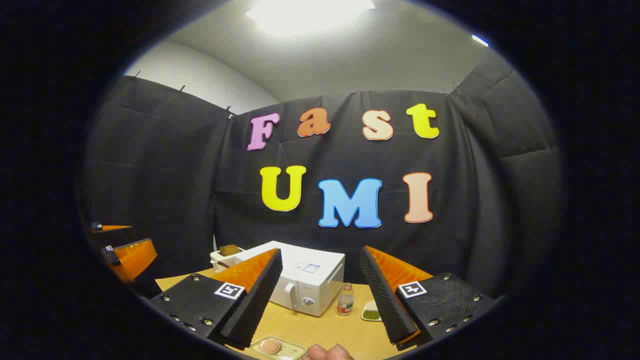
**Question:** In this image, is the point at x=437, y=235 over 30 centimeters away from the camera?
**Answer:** yep

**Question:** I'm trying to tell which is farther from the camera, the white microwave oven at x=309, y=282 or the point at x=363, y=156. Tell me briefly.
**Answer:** The point at x=363, y=156, by depth.

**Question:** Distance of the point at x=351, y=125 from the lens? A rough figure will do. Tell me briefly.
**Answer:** That's 86 centimeters.

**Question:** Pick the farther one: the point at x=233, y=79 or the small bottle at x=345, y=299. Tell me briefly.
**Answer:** I think the point at x=233, y=79.

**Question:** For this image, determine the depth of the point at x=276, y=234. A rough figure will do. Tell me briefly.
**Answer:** About 93 centimeters.

